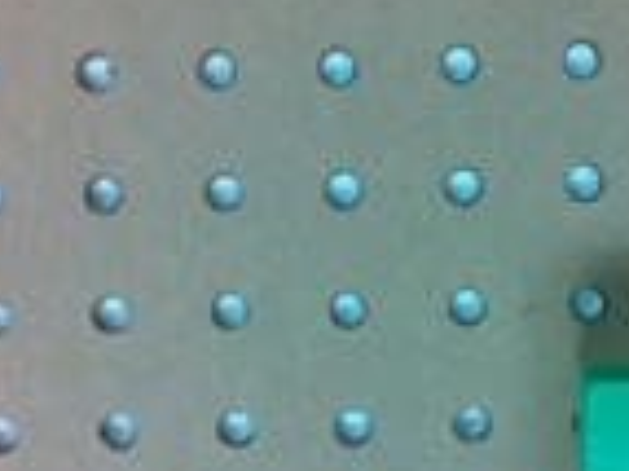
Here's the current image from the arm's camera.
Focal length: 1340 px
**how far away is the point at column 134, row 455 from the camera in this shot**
292mm

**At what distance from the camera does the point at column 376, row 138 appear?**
281mm

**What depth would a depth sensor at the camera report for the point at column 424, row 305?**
281mm

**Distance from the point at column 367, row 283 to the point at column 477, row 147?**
37mm

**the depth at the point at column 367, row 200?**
282mm

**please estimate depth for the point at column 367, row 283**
283mm

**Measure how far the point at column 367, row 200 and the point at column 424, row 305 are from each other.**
25mm

